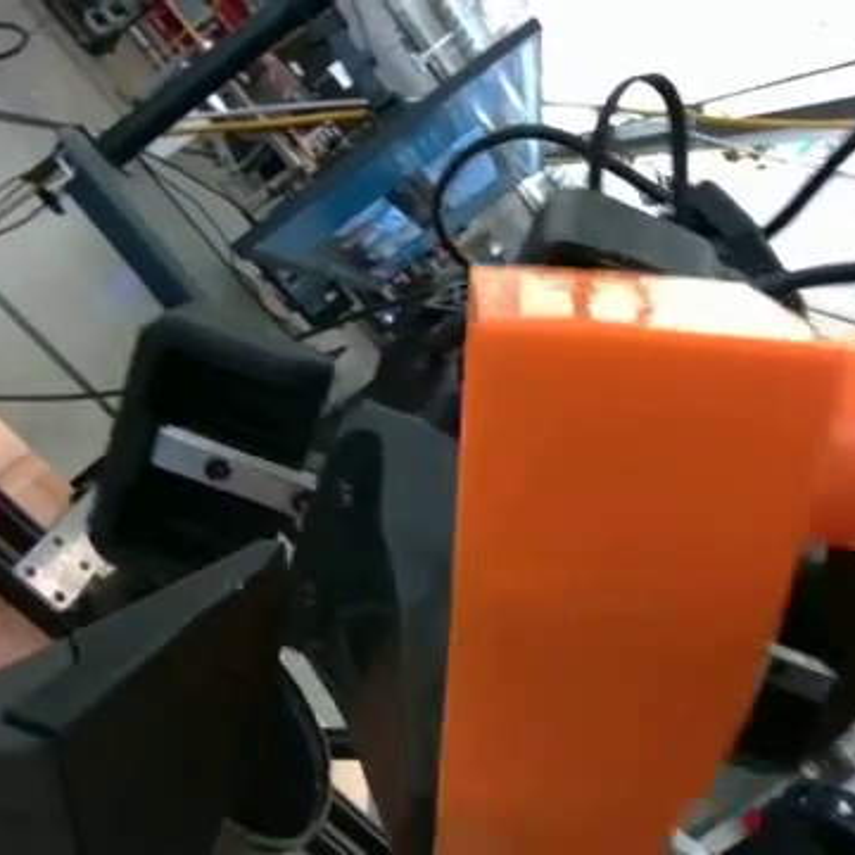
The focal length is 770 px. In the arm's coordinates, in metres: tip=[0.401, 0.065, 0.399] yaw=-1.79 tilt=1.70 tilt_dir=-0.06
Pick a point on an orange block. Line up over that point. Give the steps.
Orange block: pixel (642, 547)
Where the gripper would land: (398, 696)
Error right in the picture ≈ -0.003 m
Error up in the picture ≈ -0.020 m, after correcting for the viewing angle (in raw pixels, the point is above the landing spot)
Picture right, in the arm's axes = (cos(yaw), sin(yaw)) = (cos(-1.79), sin(-1.79)) = (-0.217, -0.976)
Picture up, in the arm's axes = (-sin(yaw), cos(yaw)) = (0.976, -0.217)
Move = error right · picture right + error up · picture up = -0.003 · (-0.217, -0.976) + (-0.020) · (0.976, -0.217) = (-0.019, 0.007) m
Goal = tip + move = (0.401, 0.065) + (-0.019, 0.007) = (0.382, 0.072) m
Distance to move = √((-0.019)² + 0.007²) = 0.02025 m
Already lined up (within 0.02 m)? 0.02025 ≥ 0.02, so no
